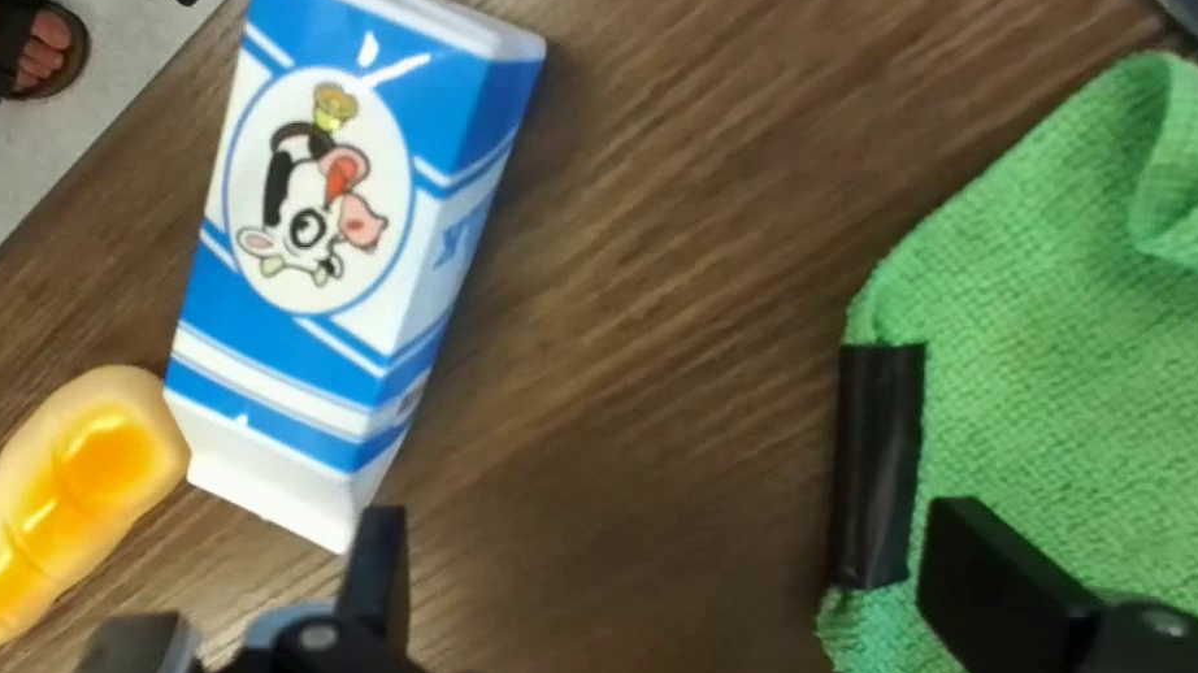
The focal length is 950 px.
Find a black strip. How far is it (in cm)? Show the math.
Position in the image: (880, 369)
Opposite edges: (869, 588), (884, 346)
Apparent span = sqrt((884 - 869)^2 + (588 - 346)^2) = 242 px
Physical span: about 4.8 cm
Depth = focal length * physical span / apparent span = 950 * 4.8 / 242 = 18.8 cm
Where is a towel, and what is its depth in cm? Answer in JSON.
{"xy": [1111, 289], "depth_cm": 17.2}
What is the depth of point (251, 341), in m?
0.170
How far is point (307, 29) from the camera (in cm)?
14.6
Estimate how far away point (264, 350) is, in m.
0.170
